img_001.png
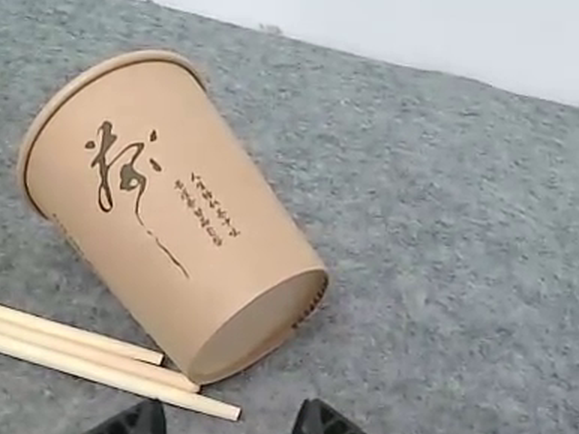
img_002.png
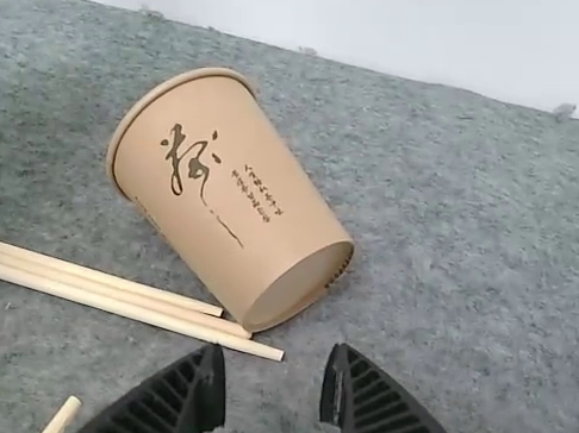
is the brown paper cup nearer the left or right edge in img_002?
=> left
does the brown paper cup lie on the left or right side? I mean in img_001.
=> left
